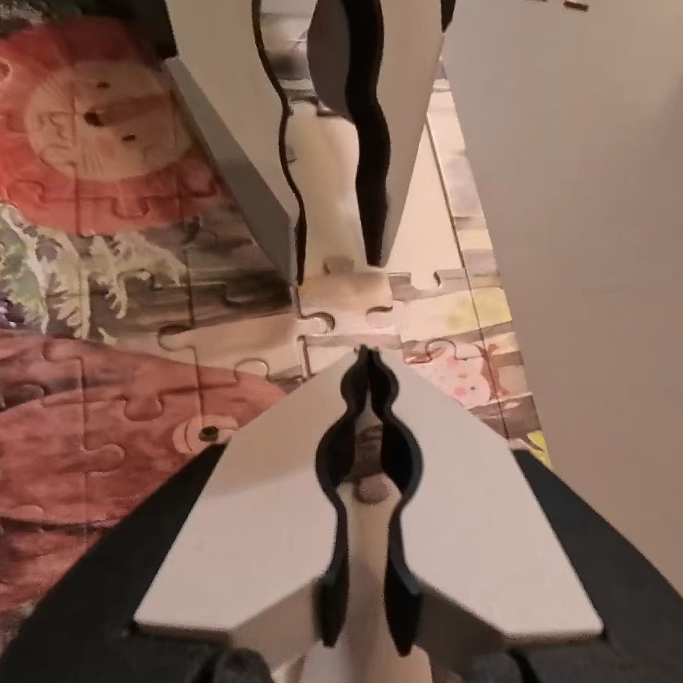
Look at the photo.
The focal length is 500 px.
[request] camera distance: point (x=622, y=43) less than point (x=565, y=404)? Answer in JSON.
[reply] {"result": false}
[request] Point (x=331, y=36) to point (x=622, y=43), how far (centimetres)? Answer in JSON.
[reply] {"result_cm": 15.9}
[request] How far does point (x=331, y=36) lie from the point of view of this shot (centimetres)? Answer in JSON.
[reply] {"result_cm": 16.2}
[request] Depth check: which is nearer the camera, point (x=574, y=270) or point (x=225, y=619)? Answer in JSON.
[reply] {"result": "point (x=225, y=619)"}
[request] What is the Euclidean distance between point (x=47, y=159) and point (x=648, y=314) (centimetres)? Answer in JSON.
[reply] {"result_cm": 21.6}
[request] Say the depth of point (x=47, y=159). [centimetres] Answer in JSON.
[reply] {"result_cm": 17.6}
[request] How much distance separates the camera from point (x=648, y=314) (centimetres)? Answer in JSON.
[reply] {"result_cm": 18.3}
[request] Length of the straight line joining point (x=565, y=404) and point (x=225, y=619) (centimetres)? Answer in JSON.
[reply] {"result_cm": 13.9}
